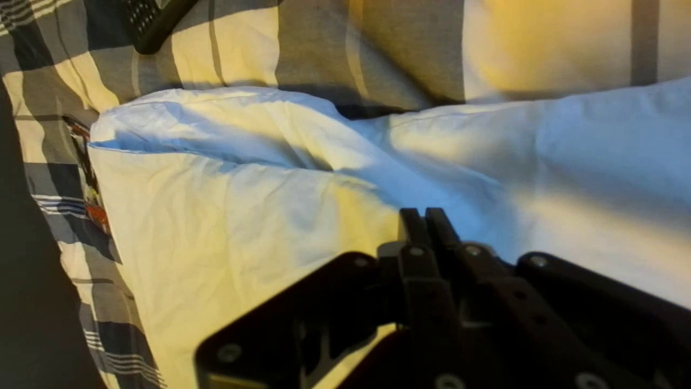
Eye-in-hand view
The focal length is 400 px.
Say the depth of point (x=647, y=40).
0.160 meters
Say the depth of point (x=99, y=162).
0.387 meters
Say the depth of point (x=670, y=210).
0.144 meters
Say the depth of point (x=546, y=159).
0.170 meters
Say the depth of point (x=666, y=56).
0.158 meters
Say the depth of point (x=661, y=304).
0.101 meters
